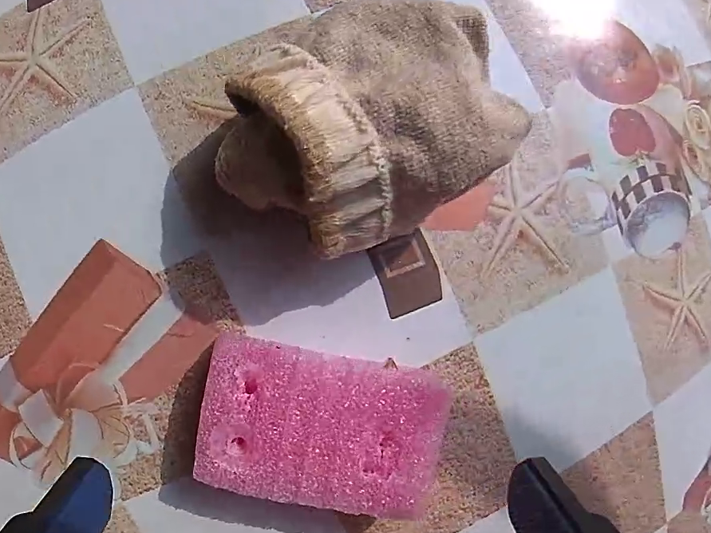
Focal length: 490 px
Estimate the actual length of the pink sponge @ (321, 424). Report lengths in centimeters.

I'd put the pink sponge @ (321, 424) at 6.9 cm.

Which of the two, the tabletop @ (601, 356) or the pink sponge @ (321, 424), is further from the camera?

The tabletop, it's more distant.

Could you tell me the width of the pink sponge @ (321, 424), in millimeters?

I'd put it at 44 mm.

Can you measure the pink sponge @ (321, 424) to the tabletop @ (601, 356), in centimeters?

About 11.1 cm, straight-line.

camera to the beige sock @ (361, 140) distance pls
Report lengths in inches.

The beige sock @ (361, 140) sits about 4.2 in away.

